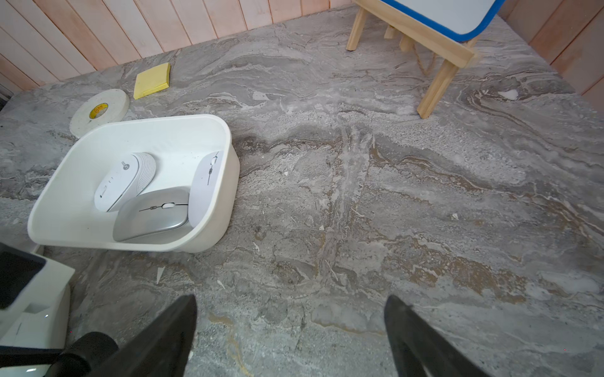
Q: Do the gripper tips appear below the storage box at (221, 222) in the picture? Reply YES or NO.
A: YES
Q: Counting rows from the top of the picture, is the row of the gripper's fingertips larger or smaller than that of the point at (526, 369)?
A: smaller
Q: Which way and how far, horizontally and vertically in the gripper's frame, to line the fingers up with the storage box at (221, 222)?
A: 0.079 m to the left, then 0.055 m down
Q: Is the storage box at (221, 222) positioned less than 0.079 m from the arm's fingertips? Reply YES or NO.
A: NO
